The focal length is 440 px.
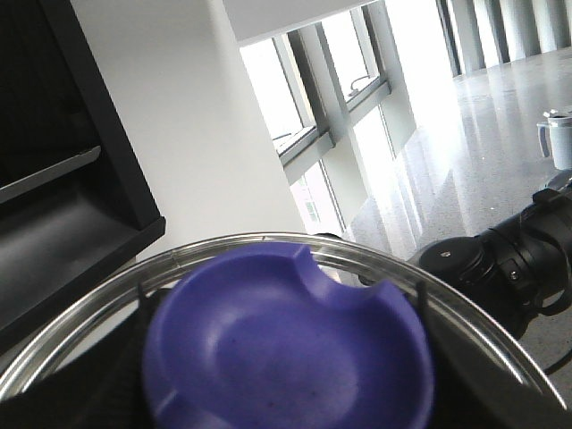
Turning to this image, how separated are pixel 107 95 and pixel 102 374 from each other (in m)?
0.45

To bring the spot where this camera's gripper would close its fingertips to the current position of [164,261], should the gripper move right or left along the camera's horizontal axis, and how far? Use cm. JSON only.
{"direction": "left", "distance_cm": 5.1}

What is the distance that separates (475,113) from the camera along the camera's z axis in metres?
1.69

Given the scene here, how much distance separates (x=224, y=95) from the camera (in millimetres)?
771

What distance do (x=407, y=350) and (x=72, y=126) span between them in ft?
1.53

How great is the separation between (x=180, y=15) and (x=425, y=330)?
27.58 inches

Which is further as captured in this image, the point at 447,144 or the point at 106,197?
the point at 447,144

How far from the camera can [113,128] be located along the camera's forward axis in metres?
0.48

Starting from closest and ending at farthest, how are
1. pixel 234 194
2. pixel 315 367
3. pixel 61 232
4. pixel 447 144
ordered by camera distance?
1. pixel 315 367
2. pixel 61 232
3. pixel 234 194
4. pixel 447 144

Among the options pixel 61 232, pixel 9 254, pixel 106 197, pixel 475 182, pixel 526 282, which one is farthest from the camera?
pixel 475 182

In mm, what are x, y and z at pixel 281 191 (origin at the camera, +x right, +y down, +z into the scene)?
(-11, -10, 893)

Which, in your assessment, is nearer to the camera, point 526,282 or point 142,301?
point 142,301

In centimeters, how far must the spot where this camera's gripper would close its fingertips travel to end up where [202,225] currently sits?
58.5

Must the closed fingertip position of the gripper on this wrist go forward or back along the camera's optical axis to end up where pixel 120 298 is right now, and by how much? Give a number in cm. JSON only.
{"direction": "forward", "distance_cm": 6.0}

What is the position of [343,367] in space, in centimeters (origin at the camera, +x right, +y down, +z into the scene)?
(1.3, 3.8, 9.9)

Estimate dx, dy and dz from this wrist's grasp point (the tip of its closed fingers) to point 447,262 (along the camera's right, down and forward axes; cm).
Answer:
(10.8, 1.1, 18.1)

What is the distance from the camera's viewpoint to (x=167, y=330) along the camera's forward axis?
0.310 feet

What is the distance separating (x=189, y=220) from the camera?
2.180ft

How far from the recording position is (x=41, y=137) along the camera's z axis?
0.49m

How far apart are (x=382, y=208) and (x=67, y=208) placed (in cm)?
82.7

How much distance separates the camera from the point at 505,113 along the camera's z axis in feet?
5.09

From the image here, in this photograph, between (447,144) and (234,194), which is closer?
(234,194)

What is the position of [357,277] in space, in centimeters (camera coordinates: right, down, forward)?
(3.0, 3.4, 18.3)

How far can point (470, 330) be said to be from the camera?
0.09 metres

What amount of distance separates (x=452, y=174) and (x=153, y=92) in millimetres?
864

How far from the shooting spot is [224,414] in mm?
89

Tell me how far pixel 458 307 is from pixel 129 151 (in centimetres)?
41.7
